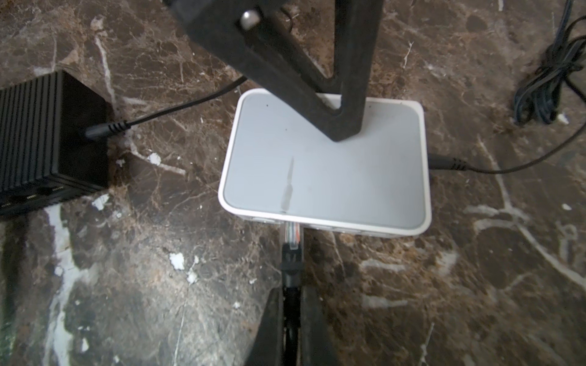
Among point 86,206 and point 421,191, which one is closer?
point 421,191

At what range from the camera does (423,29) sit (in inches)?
6.20

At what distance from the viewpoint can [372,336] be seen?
10.2 cm

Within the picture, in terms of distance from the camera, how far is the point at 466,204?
0.390 ft

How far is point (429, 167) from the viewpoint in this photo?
4.83 inches

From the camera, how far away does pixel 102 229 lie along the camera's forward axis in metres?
0.12

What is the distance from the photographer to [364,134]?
0.357ft

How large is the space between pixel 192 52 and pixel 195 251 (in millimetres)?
140

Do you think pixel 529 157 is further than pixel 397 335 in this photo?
Yes

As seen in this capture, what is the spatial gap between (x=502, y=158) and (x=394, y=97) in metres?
0.07

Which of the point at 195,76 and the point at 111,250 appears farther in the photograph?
the point at 195,76

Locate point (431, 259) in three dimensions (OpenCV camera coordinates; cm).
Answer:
(7.5, 4.0, 11.1)

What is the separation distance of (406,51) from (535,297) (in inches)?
6.25

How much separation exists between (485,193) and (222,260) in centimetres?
15.6

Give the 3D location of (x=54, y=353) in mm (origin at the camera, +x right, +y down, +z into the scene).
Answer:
(-123, 83, 105)

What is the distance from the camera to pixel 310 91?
89 mm

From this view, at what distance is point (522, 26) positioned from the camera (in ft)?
0.51
